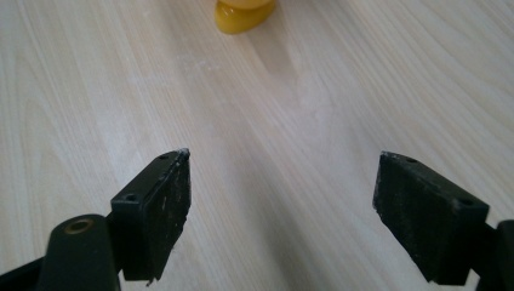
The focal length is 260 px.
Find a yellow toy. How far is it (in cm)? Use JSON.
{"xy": [240, 15], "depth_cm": 18.3}
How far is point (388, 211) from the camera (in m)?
0.089
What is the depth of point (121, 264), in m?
0.068
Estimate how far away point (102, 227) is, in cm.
6.2
